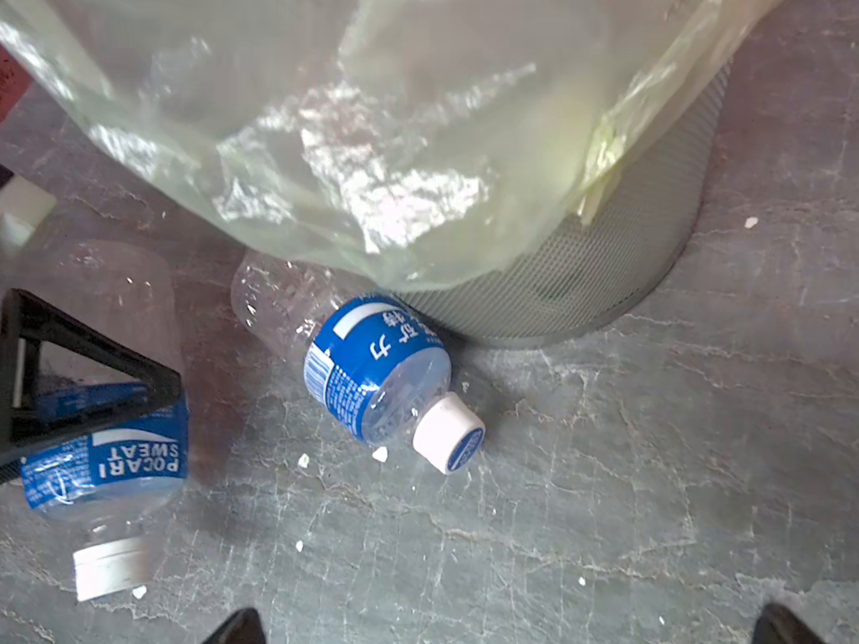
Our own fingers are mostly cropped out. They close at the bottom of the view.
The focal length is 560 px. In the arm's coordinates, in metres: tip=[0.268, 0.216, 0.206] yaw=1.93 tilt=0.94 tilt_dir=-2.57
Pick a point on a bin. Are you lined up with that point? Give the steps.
Bin: at (619, 269)
Going straight down, the gripper lands at: (609, 618)
Error right in the image ≈ 0.023 m
Error up in the image ≈ 0.142 m
Image right, in the arm's axes = (cos(yaw), sin(yaw)) = (cos(1.93), sin(1.93)) = (-0.352, 0.936)
Image up, in the arm's axes = (-sin(yaw), cos(yaw)) = (-0.936, -0.352)
Move = error right * image right + error up * image up = 0.023 * (-0.352, 0.936) + 0.142 * (-0.936, -0.352) = (-0.141, -0.028) m
Goal = tip + move = (0.268, 0.216) + (-0.141, -0.028) = (0.127, 0.188) m
Distance to move = sqrt((-0.141)^2 + (-0.028)^2) = 0.144 m
Lined up (within 0.02 m)? 0.144 >= 0.02, so no
